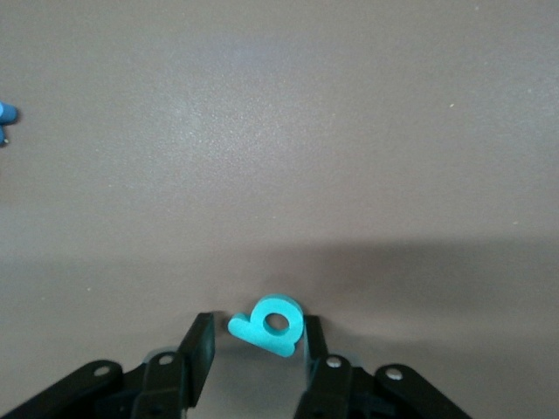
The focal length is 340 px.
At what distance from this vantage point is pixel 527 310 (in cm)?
14.6

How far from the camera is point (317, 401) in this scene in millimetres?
90

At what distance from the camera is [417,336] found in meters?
0.151

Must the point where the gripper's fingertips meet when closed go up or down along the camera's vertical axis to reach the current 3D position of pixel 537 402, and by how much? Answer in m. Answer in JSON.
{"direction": "down", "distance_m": 0.024}

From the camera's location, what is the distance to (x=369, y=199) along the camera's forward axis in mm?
152

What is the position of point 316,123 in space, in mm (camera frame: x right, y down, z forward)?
(16, -40, 153)

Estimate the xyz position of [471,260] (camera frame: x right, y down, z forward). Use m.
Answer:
(0.083, 0.022, 0.148)

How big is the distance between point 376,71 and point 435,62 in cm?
2.5

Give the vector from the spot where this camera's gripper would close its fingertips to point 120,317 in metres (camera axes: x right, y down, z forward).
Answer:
(-0.070, -0.006, 0.004)

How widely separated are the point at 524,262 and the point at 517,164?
0.042 m

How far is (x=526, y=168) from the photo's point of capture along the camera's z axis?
0.471 ft

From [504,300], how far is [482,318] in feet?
0.039

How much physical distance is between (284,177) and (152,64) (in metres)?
0.084

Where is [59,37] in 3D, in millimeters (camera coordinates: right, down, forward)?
(-110, -86, 166)

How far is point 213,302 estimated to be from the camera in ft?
0.531

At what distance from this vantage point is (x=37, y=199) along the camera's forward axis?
0.559ft

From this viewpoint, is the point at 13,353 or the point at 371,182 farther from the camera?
the point at 13,353

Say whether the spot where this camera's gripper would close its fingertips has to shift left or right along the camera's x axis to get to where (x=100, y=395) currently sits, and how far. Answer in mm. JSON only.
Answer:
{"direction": "left", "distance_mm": 44}

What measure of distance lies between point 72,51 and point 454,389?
24.2cm

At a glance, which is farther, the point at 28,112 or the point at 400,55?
the point at 28,112

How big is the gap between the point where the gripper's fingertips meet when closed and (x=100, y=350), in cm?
8.2

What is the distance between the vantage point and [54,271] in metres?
0.171

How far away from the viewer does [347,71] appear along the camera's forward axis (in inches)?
5.93

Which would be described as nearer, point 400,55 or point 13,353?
point 400,55
